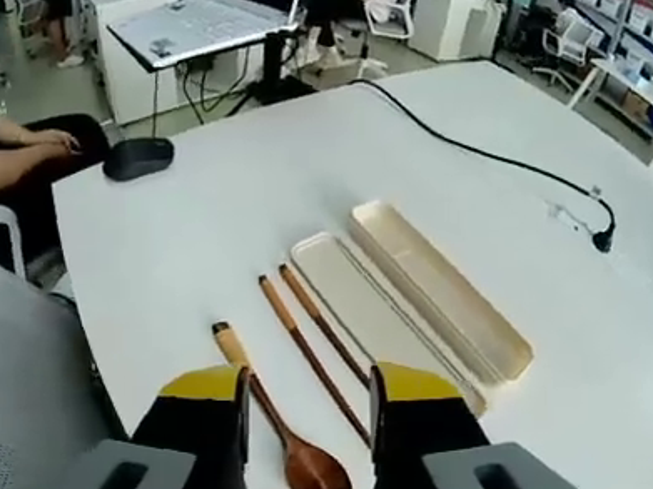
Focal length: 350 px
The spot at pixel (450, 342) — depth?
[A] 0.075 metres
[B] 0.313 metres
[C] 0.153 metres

[B] 0.313 metres

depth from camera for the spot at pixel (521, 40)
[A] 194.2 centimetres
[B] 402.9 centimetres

[B] 402.9 centimetres

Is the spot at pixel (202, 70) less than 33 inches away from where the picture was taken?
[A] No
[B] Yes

[A] No

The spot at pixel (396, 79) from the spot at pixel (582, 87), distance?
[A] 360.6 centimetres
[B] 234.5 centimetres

[A] 360.6 centimetres

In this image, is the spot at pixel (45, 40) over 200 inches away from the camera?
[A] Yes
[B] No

[B] No

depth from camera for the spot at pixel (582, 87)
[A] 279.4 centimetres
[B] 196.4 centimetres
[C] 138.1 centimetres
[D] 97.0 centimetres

[A] 279.4 centimetres

